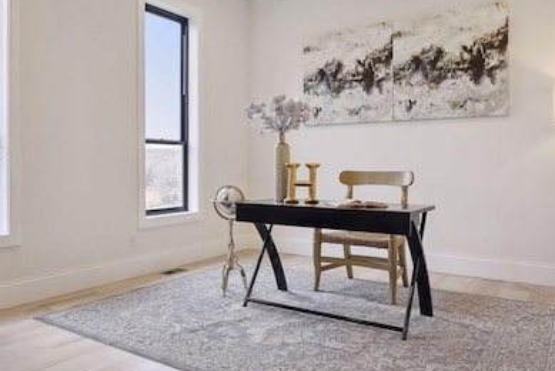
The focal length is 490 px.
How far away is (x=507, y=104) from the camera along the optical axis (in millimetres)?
4261

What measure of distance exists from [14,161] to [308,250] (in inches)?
120

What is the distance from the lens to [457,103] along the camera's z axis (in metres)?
4.43

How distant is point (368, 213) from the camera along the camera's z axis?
2.81m

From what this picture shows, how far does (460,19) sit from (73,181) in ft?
11.5

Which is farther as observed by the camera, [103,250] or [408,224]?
[103,250]

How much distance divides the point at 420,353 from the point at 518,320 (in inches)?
37.0

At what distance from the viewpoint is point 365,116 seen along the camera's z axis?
4.84 metres

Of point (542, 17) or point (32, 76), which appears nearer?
point (32, 76)

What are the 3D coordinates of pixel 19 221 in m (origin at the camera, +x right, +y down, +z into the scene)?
(-1.74, 0.25, 3.14)

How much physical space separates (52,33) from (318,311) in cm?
265

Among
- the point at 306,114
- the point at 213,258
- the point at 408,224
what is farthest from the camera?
the point at 213,258

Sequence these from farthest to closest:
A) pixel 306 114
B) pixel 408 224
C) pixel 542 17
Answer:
pixel 542 17
pixel 306 114
pixel 408 224

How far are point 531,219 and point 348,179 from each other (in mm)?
1548

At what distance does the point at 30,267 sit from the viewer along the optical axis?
3.24m

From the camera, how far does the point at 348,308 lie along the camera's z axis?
3.30m

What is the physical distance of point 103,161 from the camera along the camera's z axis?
12.4 ft

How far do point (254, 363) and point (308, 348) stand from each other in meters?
0.34

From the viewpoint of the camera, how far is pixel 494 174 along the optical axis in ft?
14.3

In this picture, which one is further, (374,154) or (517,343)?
(374,154)

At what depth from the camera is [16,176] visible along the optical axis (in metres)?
3.12

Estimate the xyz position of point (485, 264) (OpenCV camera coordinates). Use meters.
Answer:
(1.71, 0.66, 4.39)

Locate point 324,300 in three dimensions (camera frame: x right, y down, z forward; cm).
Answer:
(31, 79, 348)
